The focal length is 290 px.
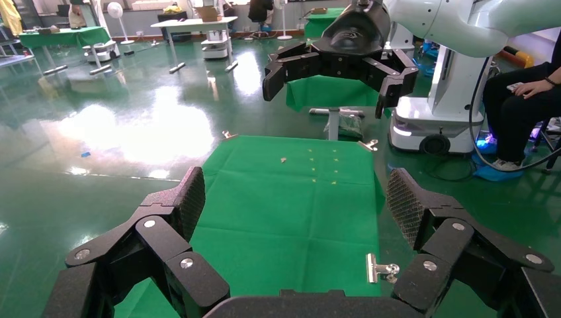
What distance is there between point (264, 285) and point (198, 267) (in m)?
0.56

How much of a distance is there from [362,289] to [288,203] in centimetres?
29.9

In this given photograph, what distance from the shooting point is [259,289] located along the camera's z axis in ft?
1.93

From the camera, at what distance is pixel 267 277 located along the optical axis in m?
0.61

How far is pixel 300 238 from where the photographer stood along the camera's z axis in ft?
2.30

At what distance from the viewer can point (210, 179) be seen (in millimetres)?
877

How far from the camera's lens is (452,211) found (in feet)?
0.38

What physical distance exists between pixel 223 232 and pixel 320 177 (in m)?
0.35

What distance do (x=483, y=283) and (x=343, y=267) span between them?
0.56m

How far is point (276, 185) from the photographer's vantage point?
86.2cm

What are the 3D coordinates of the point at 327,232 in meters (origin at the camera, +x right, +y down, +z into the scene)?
(0.116, 0.174, 0.714)

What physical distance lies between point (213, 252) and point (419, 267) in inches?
25.09

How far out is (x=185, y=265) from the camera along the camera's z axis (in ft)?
0.28

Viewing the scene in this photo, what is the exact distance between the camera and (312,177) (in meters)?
0.89

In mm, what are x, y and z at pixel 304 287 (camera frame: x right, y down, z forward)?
(48, 258, 591)

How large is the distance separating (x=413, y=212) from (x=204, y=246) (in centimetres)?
62.6

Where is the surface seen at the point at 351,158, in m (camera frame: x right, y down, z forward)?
(0.242, -0.016, 0.990)

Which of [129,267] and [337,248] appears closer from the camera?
[129,267]

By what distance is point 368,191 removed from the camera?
2.779 ft

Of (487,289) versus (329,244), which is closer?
(487,289)
